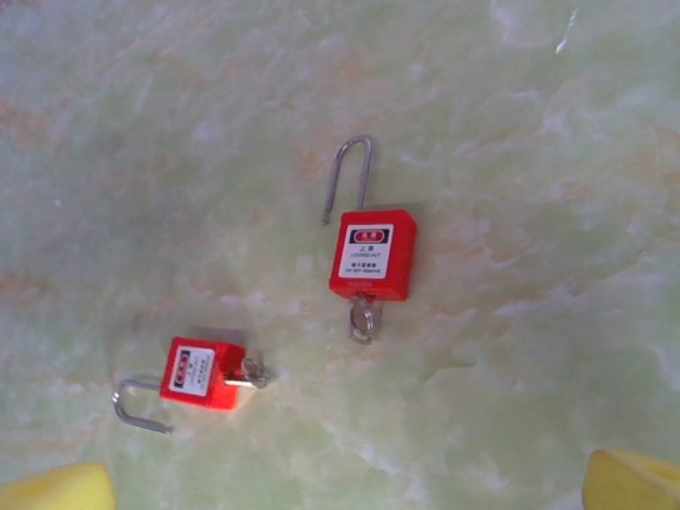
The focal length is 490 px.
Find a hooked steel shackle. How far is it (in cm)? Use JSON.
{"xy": [364, 139], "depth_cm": 30.2}
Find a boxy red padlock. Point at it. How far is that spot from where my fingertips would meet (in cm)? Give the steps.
Where the fingertips would meet: pixel (347, 480), depth ≈ 9.3 cm
Boxy red padlock: pixel (373, 264), depth ≈ 25.3 cm
Ahead = object depth − fingertip depth = 25.3 − 9.3 = 16.0 cm
Right of the fingertips ≈ 1.6 cm
Down from the fingertips ≈ -5.0 cm
Total distance = √(ahead² + right² + down²) = √(16.0² + 1.6² + (-5.0)²) = 16.8 cm
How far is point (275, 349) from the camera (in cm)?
29.2
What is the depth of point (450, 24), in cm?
29.9
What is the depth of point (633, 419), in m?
0.199
